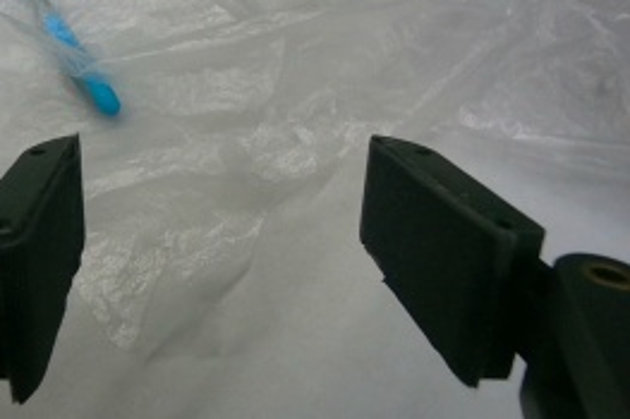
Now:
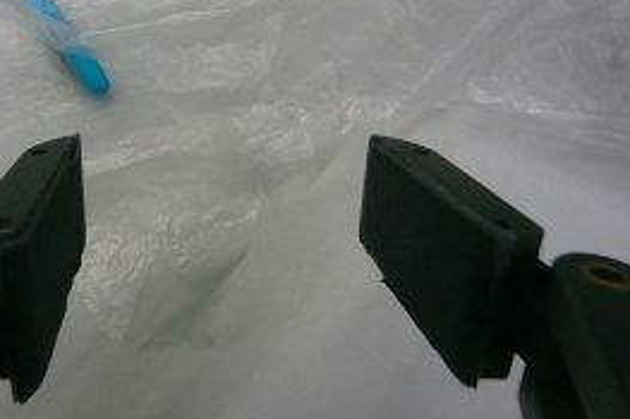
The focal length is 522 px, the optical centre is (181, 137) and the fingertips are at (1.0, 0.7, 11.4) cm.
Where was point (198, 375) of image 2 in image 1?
[202, 383]
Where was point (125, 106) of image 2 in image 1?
[136, 127]
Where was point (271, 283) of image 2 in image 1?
[273, 297]
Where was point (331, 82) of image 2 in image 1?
[330, 106]
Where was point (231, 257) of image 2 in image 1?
[234, 271]
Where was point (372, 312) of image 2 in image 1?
[370, 325]
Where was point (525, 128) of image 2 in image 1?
[514, 152]
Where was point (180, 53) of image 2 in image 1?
[190, 78]
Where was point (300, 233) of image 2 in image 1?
[300, 249]
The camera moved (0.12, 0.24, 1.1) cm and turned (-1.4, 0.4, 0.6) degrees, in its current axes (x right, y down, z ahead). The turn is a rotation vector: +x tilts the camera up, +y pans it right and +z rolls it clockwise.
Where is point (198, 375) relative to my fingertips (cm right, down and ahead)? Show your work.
Match in image 1: (202, 383)
Lens distortion: small
Corrected for the turn = (202, 383) rotated by (1.4, -0.4, -0.6) degrees = (201, 367)
Shift in y = 367 - 375 = -8 px, too small to triangulate
Depth by eye ≈ 13.4 cm
Right of the camera = (x - centre x) · depth / focal length = (198 - 181) · 13.4 / 522 = 0.4 cm
Down from the camera = (y - centre y) · depth / focal length = (375 - 137) · 13.4 / 522 = 6.1 cm
Offset = (right, down, depth) - fingertips = (0.4, 6.1, 13.4) - (1.0, 0.7, 11.4) = (-0.6, 5.4, 2.0) cm
Is that point where the fingertips would close? no
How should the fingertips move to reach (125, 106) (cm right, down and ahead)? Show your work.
Match in image 1: (136, 127)
Lens distortion: small
Corrected for the turn = (136, 127) rotated by (1.4, -0.4, -0.6) degrees = (132, 115)
Shift in y = 115 - 106 = 9 px, too small to triangulate
Depth by eye ≈ 17.1 cm
Right of the camera = (x - centre x) · depth / focal length = (125 - 181) · 17.1 / 522 = -1.8 cm
Down from the camera = (y - centre y) · depth / focal length = (106 - 137) · 17.1 / 522 = -1.0 cm
Offset = (right, down, depth) - fingertips = (-1.8, -1.0, 17.1) - (1.0, 0.7, 11.4) = (-2.8, -1.7, 5.7) cm
Is that point where the fingertips would close? no
